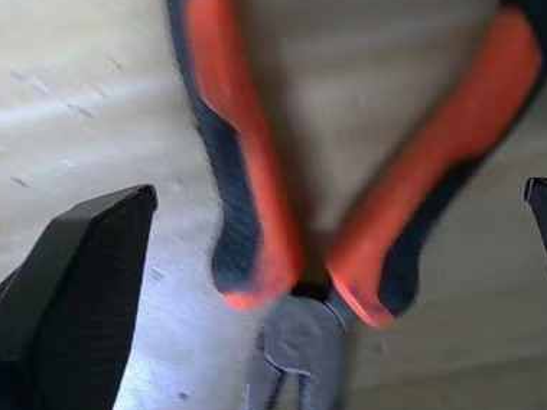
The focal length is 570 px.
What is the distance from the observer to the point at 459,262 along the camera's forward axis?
0.420 ft

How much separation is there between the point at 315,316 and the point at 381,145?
0.039 m

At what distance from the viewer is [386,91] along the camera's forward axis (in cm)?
11.8

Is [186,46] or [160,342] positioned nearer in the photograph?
[186,46]

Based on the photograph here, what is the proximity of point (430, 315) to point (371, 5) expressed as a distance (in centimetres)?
7.1

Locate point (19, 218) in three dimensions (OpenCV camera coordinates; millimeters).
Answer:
(-58, 3, 130)

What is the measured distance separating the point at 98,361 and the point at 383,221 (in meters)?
0.059

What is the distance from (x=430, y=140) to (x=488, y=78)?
0.016 metres

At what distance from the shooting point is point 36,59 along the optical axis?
0.119m

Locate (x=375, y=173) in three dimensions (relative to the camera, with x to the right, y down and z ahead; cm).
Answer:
(2.2, -0.7, 12.3)

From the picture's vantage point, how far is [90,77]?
0.120 metres

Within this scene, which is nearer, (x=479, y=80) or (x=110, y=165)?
(x=479, y=80)

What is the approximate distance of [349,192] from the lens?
0.410ft

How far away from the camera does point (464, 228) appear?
0.412ft

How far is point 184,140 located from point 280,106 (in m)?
0.023

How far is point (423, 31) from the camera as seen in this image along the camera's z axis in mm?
115

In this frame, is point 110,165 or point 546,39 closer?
point 546,39

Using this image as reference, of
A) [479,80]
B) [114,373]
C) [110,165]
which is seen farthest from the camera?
[110,165]

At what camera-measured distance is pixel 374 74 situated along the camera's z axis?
0.385 ft

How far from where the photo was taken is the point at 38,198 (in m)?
0.128

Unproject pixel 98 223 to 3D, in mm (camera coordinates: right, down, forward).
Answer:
(-24, 2, 80)

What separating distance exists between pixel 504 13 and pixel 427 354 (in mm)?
78

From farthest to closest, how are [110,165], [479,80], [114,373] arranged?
[110,165] → [479,80] → [114,373]
